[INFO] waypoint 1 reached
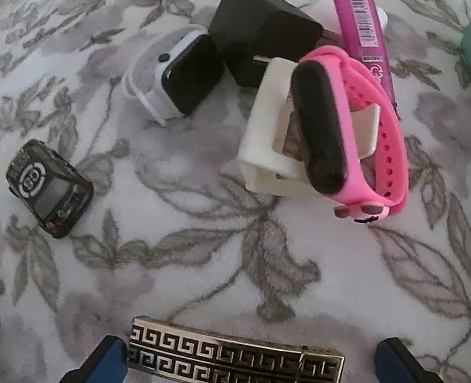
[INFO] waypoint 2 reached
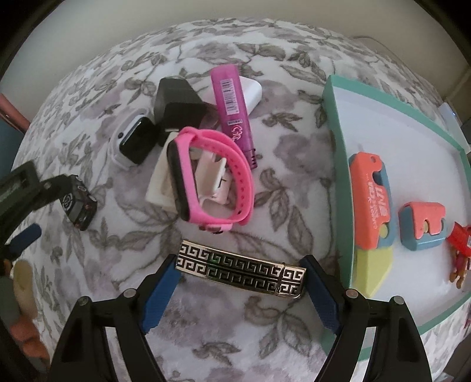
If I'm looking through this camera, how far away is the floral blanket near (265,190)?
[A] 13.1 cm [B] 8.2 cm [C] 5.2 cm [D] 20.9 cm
A
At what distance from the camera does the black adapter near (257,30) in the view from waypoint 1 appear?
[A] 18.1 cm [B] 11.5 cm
B
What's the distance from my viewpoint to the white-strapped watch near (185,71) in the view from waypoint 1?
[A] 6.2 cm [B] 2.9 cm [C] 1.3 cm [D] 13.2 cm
D
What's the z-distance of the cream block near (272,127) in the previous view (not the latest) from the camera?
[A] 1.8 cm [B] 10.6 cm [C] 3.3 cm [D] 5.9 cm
B
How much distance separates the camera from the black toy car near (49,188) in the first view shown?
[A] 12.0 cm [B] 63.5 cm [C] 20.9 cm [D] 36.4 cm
A
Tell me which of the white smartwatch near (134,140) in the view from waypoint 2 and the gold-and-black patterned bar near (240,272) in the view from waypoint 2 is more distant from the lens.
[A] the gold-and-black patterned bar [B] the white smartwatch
B
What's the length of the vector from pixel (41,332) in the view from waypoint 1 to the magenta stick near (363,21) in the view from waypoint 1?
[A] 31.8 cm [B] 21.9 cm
B
